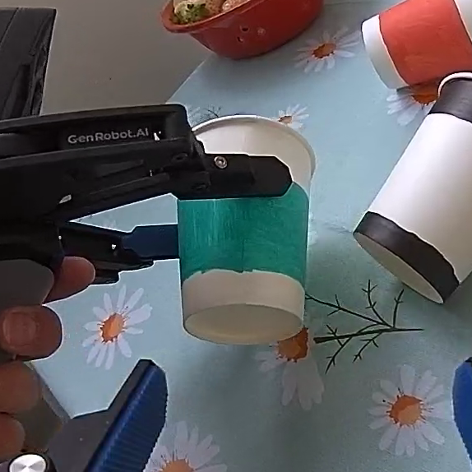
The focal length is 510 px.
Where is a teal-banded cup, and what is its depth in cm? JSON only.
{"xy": [240, 247], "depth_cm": 21.2}
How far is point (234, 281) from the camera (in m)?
0.208
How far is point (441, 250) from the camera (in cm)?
20.7
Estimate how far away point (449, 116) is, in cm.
21.9
